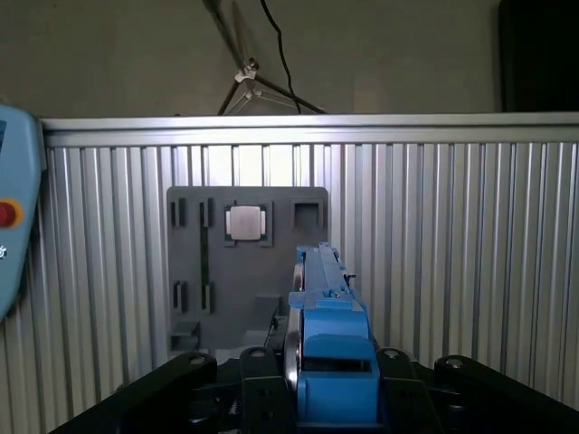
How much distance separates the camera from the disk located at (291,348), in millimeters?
118mm.
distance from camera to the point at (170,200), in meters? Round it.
0.43m.
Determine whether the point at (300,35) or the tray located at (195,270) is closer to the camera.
The tray located at (195,270).
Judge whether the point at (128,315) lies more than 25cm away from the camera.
Yes.
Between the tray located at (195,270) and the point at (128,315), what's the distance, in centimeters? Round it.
11cm.
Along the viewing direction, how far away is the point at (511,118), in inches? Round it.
18in.
